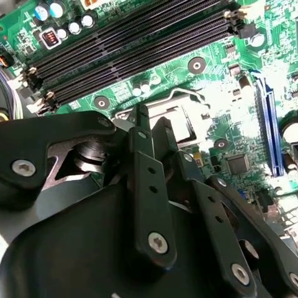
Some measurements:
Checking the spot at pixel column 267, row 130 against the spot at pixel column 238, row 255, the one with less depth is the spot at pixel column 238, row 255.
In camera coordinates, the spot at pixel column 206, row 221 has a depth of 8.4 centimeters.
Straight-line distance, the cpu near column 180, row 121 to the spot at pixel column 206, row 221: 11.7 centimeters.
Measured from the camera, the cpu near column 180, row 121 is 19.2 centimeters away.
From the lens, the spot at pixel column 282, row 217 is about 23.9 centimeters away.
In camera coordinates, the spot at pixel column 133, row 172 has a depth of 9.0 centimeters.
